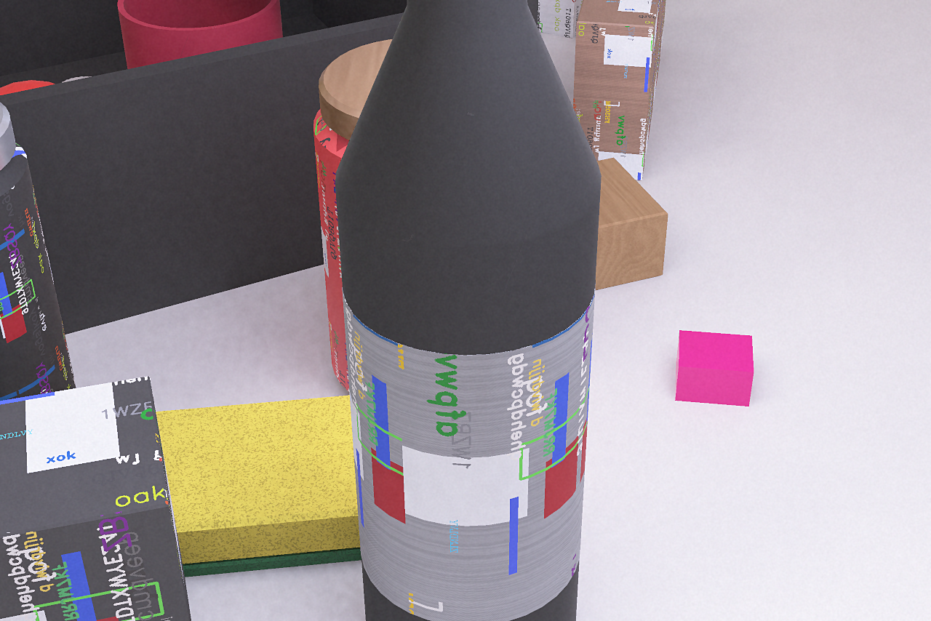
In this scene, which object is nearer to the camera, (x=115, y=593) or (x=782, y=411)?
(x=115, y=593)

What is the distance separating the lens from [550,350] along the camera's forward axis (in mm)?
395

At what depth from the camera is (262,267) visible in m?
0.682

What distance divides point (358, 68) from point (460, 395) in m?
0.202

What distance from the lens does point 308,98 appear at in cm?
64.4

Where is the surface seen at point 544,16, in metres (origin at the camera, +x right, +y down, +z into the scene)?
(0.052, -0.195, 0.918)

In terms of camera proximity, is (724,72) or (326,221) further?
(724,72)

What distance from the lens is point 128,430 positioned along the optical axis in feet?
1.446

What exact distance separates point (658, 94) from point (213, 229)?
1.052 feet

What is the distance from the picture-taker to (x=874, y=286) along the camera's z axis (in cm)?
67.8

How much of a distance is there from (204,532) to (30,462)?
0.097 meters

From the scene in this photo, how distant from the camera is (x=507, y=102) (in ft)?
1.181

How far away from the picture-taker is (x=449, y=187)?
36.3 centimetres

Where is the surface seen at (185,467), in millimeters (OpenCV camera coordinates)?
(-108, 60, 534)

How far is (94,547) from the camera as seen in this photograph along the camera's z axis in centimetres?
41.4

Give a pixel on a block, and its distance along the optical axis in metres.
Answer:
(714, 368), 0.595 metres

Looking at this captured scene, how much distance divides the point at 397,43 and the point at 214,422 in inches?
9.31

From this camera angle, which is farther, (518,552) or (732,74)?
(732,74)
